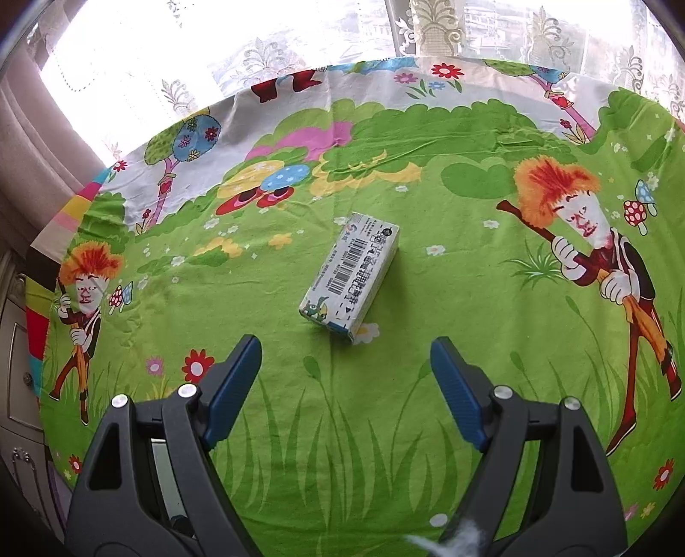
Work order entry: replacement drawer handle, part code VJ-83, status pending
**Question:** quick check: point [287, 426] or point [278, 346] closer to cam? Reply in plain English.
**Answer:** Of the two, point [287, 426] and point [278, 346], the one nearest the camera is point [287, 426].

**Question:** From where this photo was taken, how far away is the small white carton seen at [351, 277]? Reply in plain English.
**Answer:** The small white carton seen at [351, 277] lies at roughly 14.8cm from the camera.

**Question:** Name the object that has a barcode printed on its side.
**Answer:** a small carton

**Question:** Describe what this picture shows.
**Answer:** A two-fingered gripper is open above a green cartoon-print cloth with a small white carton lying on it, near a window with sheer patterned curtains.

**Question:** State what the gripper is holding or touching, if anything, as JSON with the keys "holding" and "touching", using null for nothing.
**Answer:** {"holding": null, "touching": null}

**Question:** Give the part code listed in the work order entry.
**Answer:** The part code is VJ-83.

